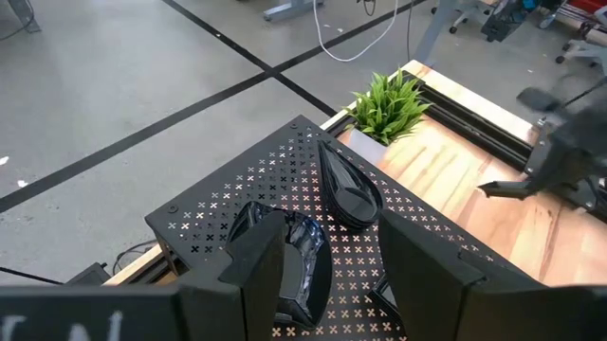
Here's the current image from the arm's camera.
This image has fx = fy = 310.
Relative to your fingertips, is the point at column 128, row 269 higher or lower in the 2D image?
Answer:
lower
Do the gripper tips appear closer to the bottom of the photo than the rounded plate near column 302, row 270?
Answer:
no
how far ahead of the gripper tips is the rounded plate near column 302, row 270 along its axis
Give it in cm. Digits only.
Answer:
11
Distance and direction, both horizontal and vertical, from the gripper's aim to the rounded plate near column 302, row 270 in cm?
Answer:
1 left, 10 down
